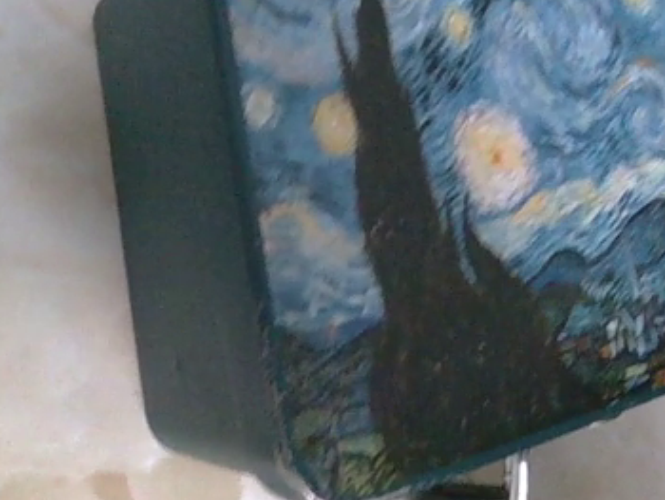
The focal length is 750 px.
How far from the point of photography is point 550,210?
166mm

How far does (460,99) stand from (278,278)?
5.8 cm

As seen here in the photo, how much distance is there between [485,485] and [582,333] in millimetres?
77

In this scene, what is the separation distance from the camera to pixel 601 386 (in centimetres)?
16.8

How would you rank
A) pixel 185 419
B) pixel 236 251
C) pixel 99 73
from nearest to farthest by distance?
1. pixel 236 251
2. pixel 185 419
3. pixel 99 73

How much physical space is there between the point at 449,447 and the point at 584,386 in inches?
1.61

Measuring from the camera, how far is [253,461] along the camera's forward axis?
0.14 metres

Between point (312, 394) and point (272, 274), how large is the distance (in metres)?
0.02

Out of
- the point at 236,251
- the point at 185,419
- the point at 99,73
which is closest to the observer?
the point at 236,251

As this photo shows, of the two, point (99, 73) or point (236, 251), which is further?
point (99, 73)

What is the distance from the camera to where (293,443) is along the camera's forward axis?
0.411ft

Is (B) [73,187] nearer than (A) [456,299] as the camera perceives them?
No

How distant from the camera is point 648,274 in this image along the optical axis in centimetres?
18.3

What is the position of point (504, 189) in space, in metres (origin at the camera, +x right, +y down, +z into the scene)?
(0.037, -0.013, 0.159)

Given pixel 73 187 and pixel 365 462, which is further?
pixel 73 187

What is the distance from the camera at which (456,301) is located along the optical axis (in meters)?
0.15

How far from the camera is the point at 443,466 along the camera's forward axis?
0.14 m

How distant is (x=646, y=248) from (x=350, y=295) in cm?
8.9

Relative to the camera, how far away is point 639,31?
0.636 feet

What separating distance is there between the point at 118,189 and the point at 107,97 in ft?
0.08

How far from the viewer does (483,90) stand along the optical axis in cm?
15.9

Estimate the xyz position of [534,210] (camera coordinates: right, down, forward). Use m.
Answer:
(0.044, -0.009, 0.163)

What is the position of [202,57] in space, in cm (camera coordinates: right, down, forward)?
(-2.3, -3.5, 13.3)
